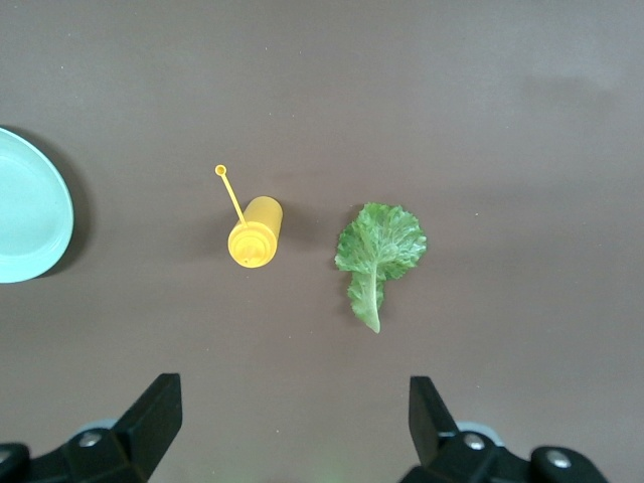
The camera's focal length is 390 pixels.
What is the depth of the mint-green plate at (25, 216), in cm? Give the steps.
True size ≈ 16.2 cm
Edges: (37, 148), (37, 276)
Size in the image = 276 − 148 = 128 px
Depth = focal length × true size ÷ size in the image = 390 × 16.2 ÷ 128 = 49.4 cm
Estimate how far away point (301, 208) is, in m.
0.514
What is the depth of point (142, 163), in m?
0.486
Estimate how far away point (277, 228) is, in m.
0.428
